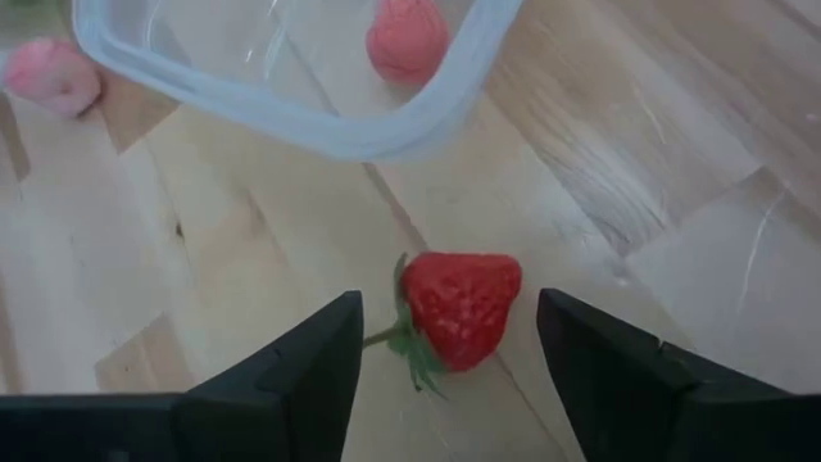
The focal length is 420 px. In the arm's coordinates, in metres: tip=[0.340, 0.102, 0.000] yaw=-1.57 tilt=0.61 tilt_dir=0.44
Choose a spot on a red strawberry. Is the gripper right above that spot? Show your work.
Red strawberry: pixel (461, 302)
Spot straight below the gripper: (452, 304)
Error right in the image ~ 0.003 m
Error up in the image ~ 0.001 m
Image right, in the arm's axes = (cos(yaw), sin(yaw)) = (cos(-1.57), sin(-1.57)) = (0.001, -1.000)
Image up, in the arm's axes = (-sin(yaw), cos(yaw)) = (1.000, 0.001)
Move = error right * image right + error up * image up = 0.003 * (0.001, -1.000) + 0.001 * (1.000, 0.001) = (0.001, -0.003) m
Target = tip + move = (0.340, 0.102) + (0.001, -0.003) = (0.341, 0.099) m
Length of the move = sqrt(0.001**2 + (-0.003)**2) = 0.003 m
Lined up (within 0.02 m)? 0.003 < 0.02, so yes
